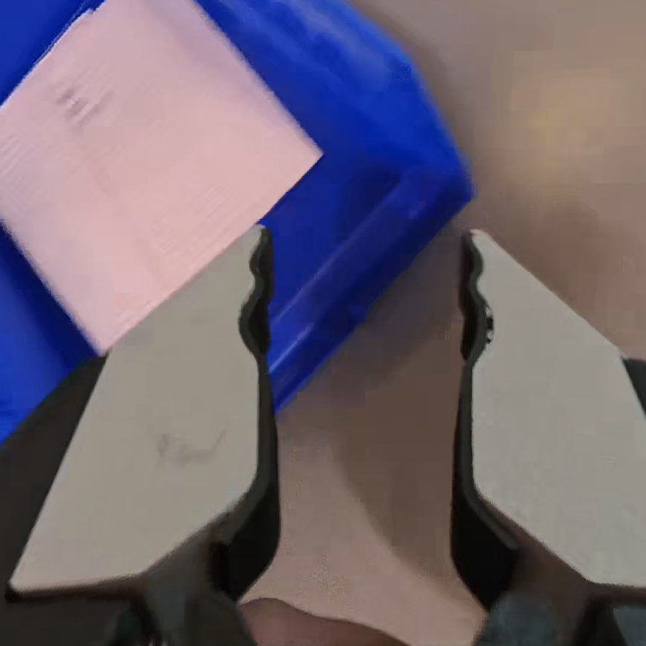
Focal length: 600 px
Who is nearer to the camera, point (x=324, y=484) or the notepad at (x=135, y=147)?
Point (x=324, y=484)
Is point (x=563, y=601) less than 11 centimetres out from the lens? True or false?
True
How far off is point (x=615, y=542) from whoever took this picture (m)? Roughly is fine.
0.07 metres
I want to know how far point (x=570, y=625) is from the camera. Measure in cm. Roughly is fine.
7 centimetres
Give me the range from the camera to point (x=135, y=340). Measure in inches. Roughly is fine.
4 inches
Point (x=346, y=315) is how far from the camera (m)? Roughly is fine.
0.23 metres
